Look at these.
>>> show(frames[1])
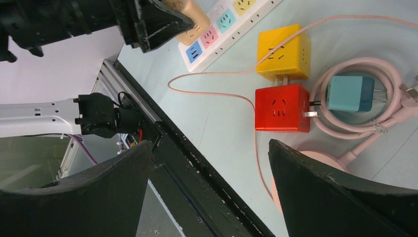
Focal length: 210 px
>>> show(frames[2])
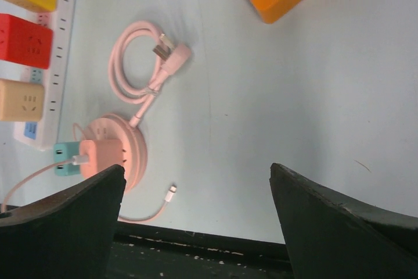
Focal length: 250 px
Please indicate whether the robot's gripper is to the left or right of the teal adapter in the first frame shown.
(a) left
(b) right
a
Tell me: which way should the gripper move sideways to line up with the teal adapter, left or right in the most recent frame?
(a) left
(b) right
a
